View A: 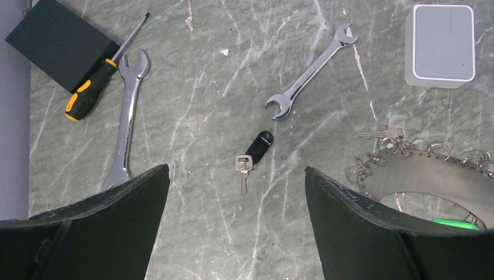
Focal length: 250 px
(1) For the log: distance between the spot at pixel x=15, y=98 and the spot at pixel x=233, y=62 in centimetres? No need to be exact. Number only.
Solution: 36
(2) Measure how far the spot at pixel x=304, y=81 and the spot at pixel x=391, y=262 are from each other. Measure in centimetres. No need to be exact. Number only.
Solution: 31
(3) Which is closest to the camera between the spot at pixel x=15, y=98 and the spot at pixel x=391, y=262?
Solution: spot at pixel x=391, y=262
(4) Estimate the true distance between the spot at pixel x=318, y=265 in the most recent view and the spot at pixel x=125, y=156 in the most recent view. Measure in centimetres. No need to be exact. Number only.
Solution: 29
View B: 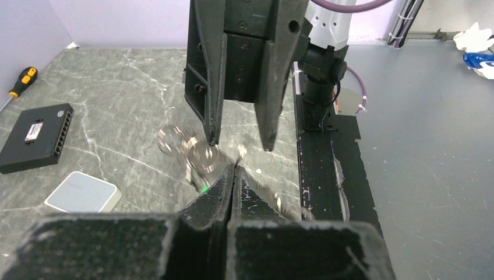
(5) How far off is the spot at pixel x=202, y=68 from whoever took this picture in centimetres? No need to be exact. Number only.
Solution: 18
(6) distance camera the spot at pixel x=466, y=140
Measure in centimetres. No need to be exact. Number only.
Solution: 49
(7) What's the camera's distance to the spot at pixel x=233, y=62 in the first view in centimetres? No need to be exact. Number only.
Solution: 37
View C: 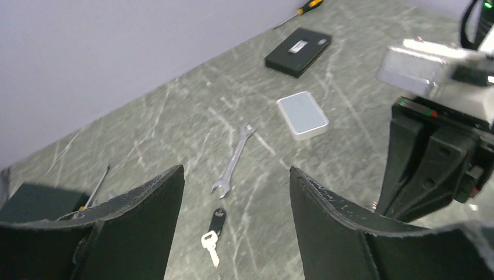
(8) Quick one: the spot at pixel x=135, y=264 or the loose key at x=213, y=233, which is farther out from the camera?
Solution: loose key at x=213, y=233
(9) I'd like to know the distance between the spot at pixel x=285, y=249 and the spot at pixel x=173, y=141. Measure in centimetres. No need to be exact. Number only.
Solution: 32
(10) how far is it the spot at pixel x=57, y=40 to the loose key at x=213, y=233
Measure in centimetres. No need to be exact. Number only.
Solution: 48
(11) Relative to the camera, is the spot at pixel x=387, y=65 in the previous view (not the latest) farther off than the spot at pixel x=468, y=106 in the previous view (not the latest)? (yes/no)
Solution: yes
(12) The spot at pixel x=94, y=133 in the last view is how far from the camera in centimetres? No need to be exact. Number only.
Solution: 61
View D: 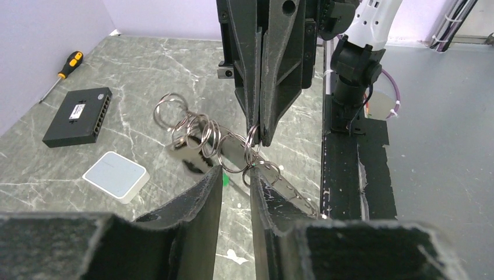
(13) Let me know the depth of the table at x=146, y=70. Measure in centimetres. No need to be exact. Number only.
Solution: 69
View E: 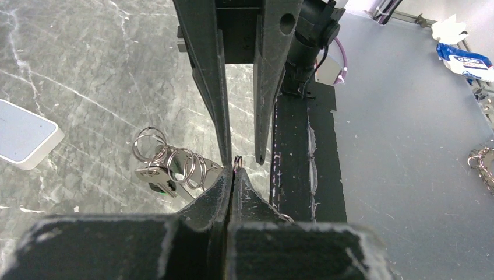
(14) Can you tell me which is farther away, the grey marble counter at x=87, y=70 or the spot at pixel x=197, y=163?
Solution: grey marble counter at x=87, y=70
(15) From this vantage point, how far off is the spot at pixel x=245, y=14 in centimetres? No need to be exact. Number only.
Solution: 14
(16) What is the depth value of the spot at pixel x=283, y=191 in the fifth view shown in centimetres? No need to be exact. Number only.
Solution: 39
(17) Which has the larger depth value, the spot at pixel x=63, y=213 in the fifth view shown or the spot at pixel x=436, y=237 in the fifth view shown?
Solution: spot at pixel x=436, y=237 in the fifth view shown
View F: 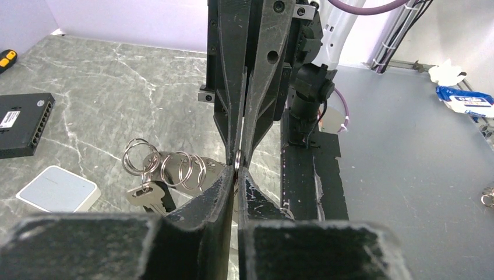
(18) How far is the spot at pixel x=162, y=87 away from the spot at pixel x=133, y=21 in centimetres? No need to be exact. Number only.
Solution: 29
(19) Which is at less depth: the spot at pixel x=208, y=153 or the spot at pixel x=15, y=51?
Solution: spot at pixel x=208, y=153
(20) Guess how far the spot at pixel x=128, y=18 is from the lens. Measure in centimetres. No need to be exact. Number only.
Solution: 75
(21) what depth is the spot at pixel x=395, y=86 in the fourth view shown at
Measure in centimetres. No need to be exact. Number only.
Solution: 58
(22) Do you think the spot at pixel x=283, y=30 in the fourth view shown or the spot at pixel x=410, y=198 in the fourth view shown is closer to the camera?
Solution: spot at pixel x=283, y=30 in the fourth view shown
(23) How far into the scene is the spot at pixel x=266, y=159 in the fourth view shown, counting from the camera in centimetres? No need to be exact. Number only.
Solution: 48
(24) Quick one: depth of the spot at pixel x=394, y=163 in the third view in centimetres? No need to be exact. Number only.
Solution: 21
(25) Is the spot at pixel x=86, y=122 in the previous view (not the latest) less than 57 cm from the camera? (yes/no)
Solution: yes
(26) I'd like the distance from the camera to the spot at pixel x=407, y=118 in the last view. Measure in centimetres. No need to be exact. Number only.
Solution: 63
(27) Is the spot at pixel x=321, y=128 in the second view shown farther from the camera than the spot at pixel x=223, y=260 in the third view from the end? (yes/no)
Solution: yes
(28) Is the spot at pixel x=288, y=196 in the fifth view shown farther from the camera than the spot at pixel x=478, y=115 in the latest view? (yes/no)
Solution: no
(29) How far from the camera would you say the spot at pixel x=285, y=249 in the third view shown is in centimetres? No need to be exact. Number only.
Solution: 38
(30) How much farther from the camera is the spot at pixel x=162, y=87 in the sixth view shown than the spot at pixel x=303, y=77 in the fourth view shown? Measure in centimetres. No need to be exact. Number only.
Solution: 44
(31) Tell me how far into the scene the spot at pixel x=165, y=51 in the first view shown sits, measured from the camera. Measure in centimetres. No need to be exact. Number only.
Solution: 38
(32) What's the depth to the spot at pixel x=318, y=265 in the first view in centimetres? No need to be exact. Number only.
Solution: 30
